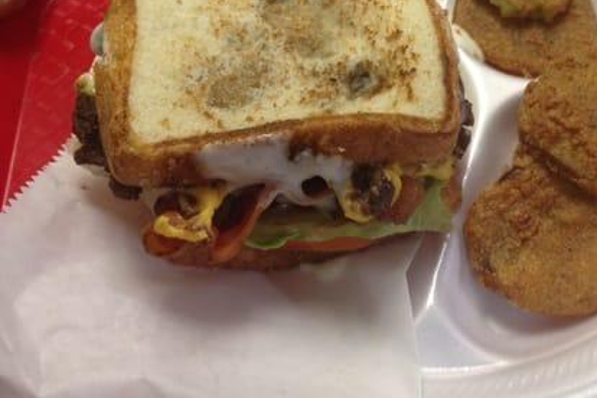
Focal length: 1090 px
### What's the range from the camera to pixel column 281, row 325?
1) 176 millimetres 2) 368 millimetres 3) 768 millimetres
2

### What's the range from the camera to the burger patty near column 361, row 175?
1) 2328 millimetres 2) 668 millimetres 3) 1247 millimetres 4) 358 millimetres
4

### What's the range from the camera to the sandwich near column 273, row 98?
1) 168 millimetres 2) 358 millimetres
2

